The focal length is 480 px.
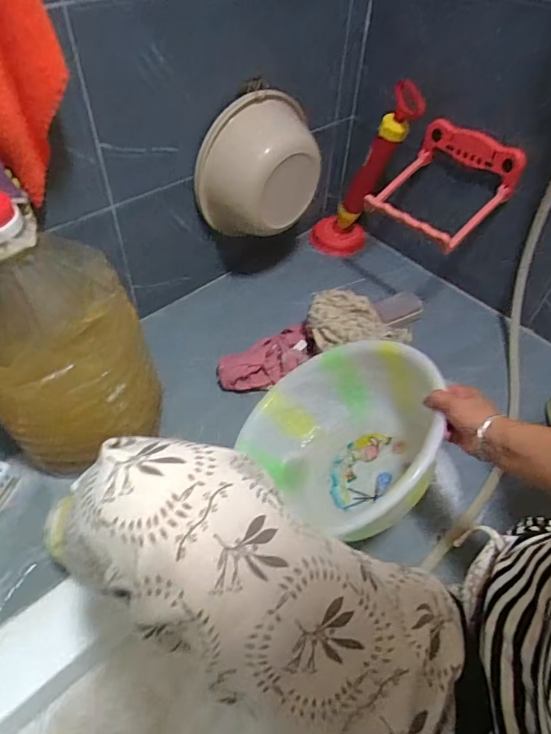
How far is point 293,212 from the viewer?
3.370 feet

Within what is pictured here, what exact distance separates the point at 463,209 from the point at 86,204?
80.0 centimetres

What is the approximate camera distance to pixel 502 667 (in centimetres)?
31.2

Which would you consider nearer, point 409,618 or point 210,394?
point 409,618

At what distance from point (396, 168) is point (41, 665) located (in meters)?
1.18

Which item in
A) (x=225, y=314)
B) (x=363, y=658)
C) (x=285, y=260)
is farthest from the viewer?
(x=285, y=260)

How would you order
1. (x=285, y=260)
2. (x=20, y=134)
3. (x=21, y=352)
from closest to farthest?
(x=21, y=352), (x=20, y=134), (x=285, y=260)

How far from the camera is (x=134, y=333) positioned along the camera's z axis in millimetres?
707

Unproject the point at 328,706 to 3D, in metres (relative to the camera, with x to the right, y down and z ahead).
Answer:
(0.032, 0.203, 0.285)

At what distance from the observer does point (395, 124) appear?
100.6cm

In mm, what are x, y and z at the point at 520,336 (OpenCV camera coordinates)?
(567, -72, 1108)

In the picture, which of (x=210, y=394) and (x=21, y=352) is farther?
(x=210, y=394)

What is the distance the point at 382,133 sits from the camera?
102.0 cm

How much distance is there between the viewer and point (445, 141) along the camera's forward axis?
40.67 inches

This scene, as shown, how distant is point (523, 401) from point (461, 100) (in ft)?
2.11

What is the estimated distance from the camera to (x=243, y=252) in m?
1.16

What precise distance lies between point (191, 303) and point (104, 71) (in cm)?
47.2

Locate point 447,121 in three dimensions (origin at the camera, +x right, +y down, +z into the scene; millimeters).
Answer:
(369, -527, 1025)

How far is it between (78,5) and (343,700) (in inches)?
33.57

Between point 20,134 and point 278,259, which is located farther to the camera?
point 278,259

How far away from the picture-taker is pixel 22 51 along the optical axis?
59.3 centimetres

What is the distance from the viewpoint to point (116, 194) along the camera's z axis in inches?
34.61

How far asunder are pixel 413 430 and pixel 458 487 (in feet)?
0.49
